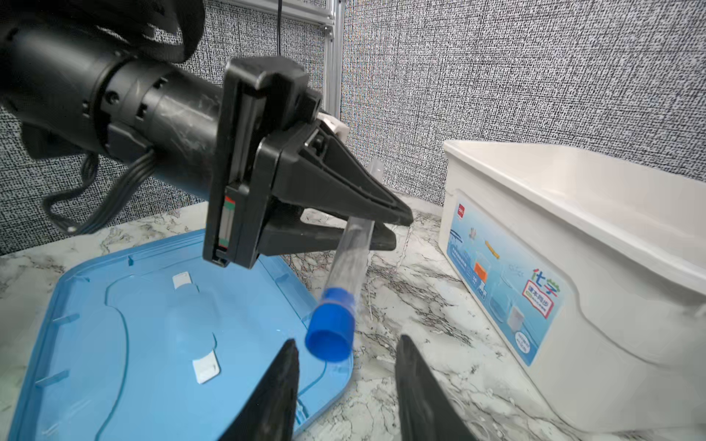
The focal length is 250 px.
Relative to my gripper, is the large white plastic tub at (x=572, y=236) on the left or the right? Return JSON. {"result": "right"}
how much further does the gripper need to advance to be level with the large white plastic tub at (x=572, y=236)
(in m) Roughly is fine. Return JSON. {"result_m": 0.10}
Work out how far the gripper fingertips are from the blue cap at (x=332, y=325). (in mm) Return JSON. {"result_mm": 23}
